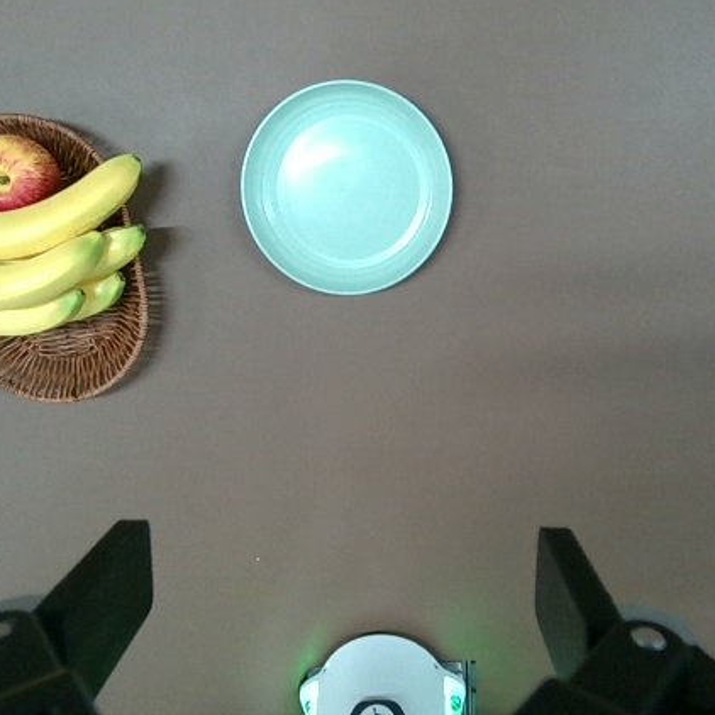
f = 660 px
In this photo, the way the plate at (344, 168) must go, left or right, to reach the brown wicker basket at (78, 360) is left.
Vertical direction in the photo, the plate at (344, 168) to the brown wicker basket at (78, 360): down.
